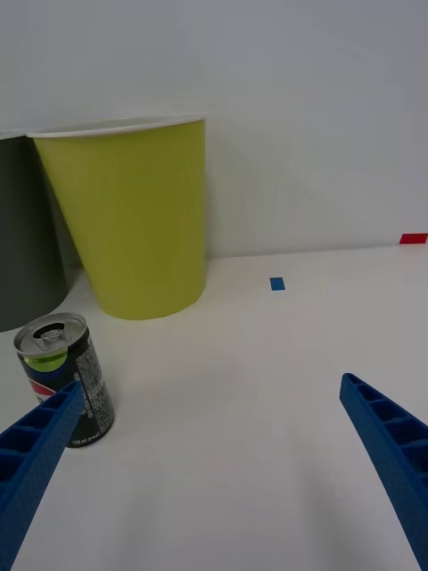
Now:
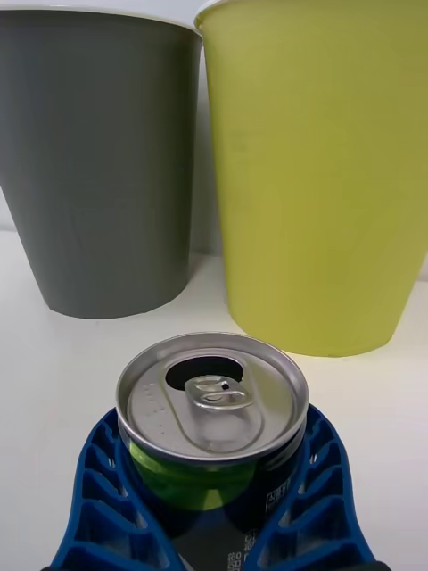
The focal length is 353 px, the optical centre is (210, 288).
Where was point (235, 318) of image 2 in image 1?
[102, 308]
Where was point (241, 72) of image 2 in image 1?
[62, 172]
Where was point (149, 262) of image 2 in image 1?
[34, 284]
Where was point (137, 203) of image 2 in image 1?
[17, 248]
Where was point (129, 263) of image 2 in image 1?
[20, 288]
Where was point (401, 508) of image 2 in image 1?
[184, 376]
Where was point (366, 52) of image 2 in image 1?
[121, 164]
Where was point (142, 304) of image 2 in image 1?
[36, 314]
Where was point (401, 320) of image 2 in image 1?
[207, 286]
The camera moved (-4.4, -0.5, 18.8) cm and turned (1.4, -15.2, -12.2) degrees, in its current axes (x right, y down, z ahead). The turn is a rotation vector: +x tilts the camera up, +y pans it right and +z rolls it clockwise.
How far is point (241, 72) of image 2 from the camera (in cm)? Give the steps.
Match in image 1: (62, 172)
Lens distortion: small
Corrected for the turn = (62, 172) rotated by (-1.4, 15.2, 12.2) degrees = (188, 171)
Parallax in y = 171 − 72 = 99 px
Pixels from centre = 171 − 288 = -117 px
Depth = (focal length × move down − pixels from centre × move ahead) / parallax = (353 × (-0.5) − (-117) × 18.8) / 99 = (-176.5 − (-2199.6)) / 99 = 2023.1 / 99 = 20.4 cm
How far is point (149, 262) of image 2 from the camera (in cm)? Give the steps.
Match in image 1: (34, 284)
Lens distortion: small
Corrected for the turn = (34, 284) rotated by (-1.4, 15.2, 12.2) degrees = (142, 268)
Parallax in x = 142 − 149 = -7 px, too small to triangulate
Estimated depth ≈ 32.0 cm
